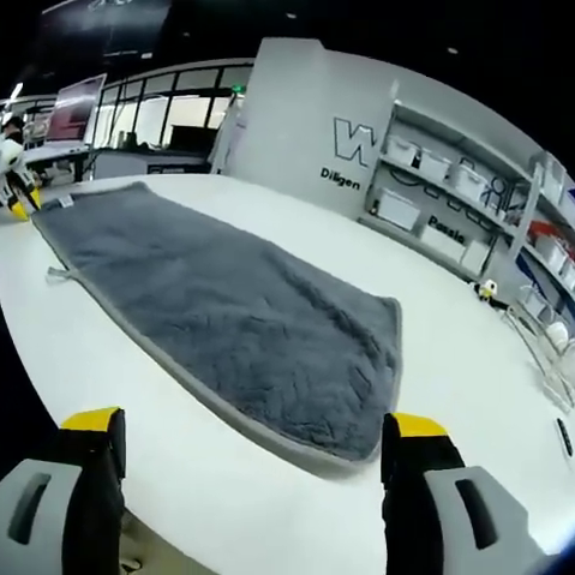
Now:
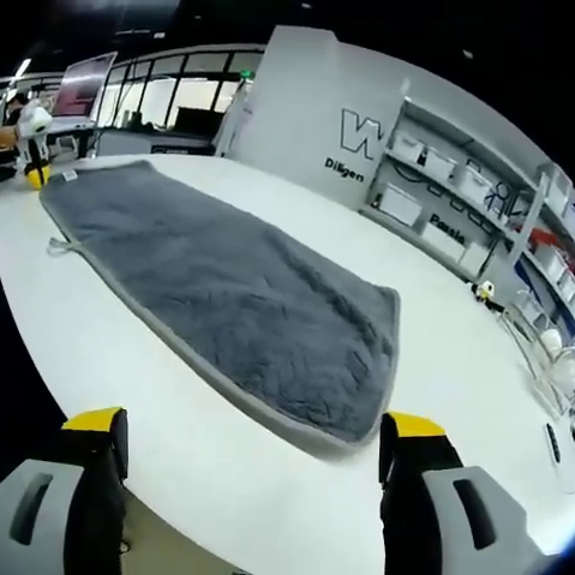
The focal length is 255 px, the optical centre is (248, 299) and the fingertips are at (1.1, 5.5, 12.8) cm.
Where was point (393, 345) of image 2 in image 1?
[396, 356]
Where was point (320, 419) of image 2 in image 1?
[324, 440]
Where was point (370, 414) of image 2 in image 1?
[374, 431]
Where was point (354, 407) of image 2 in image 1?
[358, 425]
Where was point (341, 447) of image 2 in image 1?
[345, 466]
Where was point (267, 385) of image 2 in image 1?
[269, 410]
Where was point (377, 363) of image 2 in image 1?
[381, 377]
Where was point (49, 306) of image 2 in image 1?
[50, 336]
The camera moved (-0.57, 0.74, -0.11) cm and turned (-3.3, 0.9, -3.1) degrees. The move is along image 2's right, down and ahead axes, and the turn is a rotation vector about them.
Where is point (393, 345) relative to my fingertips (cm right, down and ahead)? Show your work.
Same point in image 1: (396, 356)
Lens distortion: too large to triangulate
Estimated depth ≈ 26.2 cm
Right of the camera ≈ 17.0 cm
Down from the camera ≈ 5.4 cm
Offset = (right, down, depth) - fingertips = (17.0, 5.4, 26.2) - (1.1, 5.5, 12.8) = (15.9, -0.1, 13.4) cm
If I closed now, would that point be between the fingertips? no
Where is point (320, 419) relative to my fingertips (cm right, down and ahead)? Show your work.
Same point in image 1: (324, 440)
Lens distortion: too large to triangulate
Estimated depth ≈ 16.5 cm
Right of the camera ≈ 5.2 cm
Down from the camera ≈ 8.8 cm
Offset = (right, down, depth) - fingertips = (5.2, 8.8, 16.5) - (1.1, 5.5, 12.8) = (4.1, 3.3, 3.7) cm
If I closed now, would that point be between the fingertips? no
